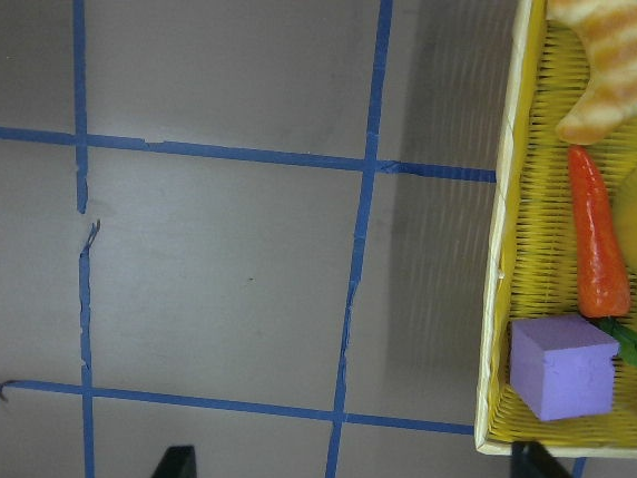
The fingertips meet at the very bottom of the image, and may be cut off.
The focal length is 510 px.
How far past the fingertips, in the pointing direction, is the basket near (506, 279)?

Roughly 25.0 centimetres.

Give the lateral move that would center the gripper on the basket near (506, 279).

14.1 centimetres to the right.

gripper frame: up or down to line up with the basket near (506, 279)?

Up.

